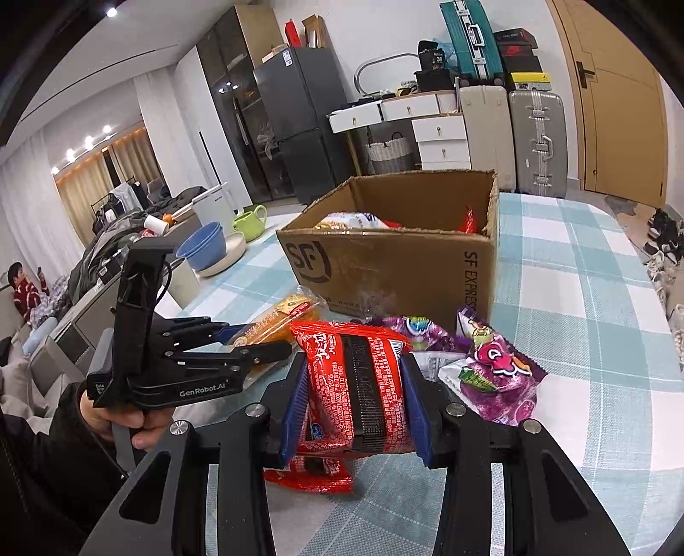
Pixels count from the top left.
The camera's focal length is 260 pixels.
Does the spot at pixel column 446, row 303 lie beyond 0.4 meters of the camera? no
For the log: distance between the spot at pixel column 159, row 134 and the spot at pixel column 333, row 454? approx. 4.40 meters
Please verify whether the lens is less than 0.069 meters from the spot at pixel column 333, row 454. no
